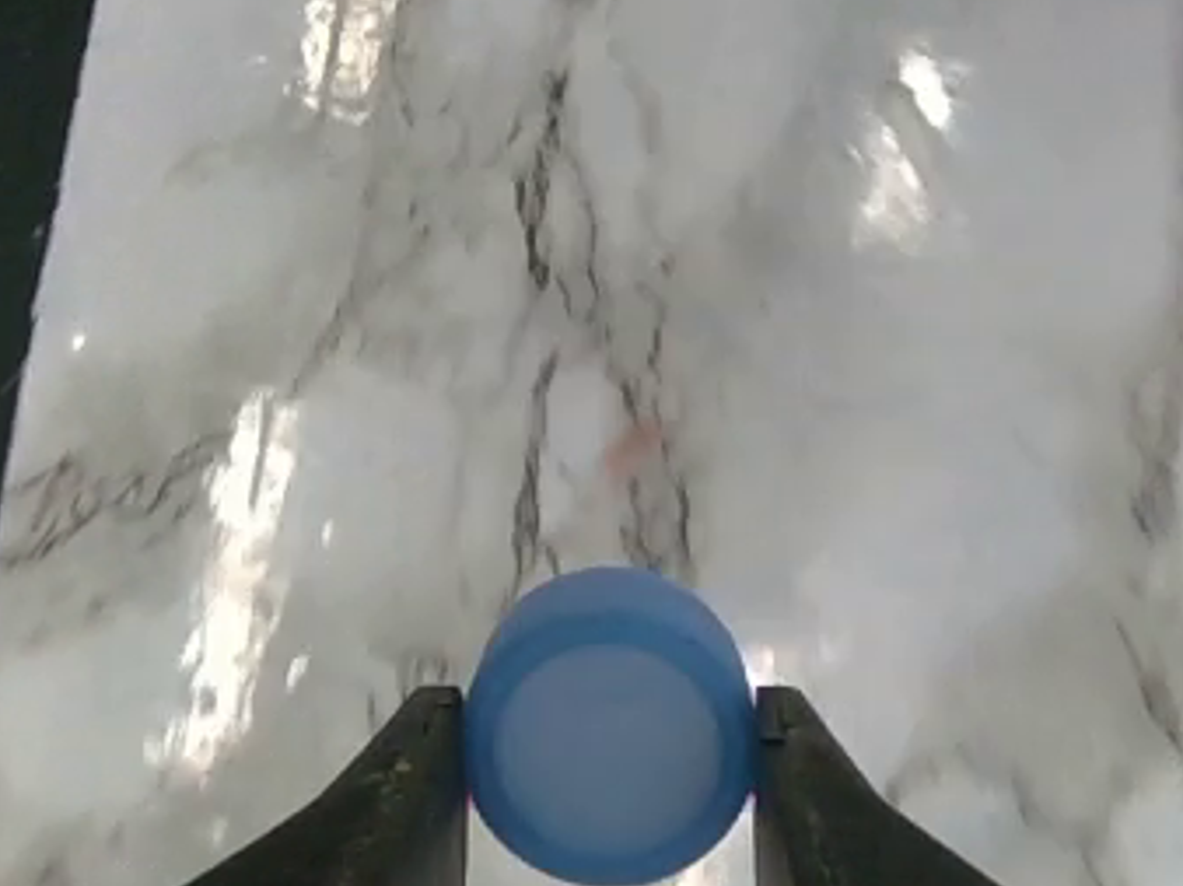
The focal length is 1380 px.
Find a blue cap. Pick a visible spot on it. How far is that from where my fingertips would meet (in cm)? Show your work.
Where the fingertips would meet: pixel (614, 722), depth ≈ 14.9 cm
Blue cap: pixel (610, 705), depth ≈ 14.2 cm
Ahead = object depth − fingertip depth = 14.2 − 14.9 = -0.7 cm
Right of the fingertips ≈ 0.0 cm
Down from the fingertips ≈ -0.3 cm
Total distance = √(ahead² + right² + down²) = √((-0.7)² + 0.0² + (-0.3)²) = 0.8 cm
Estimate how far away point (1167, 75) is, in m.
0.198
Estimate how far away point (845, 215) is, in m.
0.202
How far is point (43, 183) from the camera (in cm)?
20.3
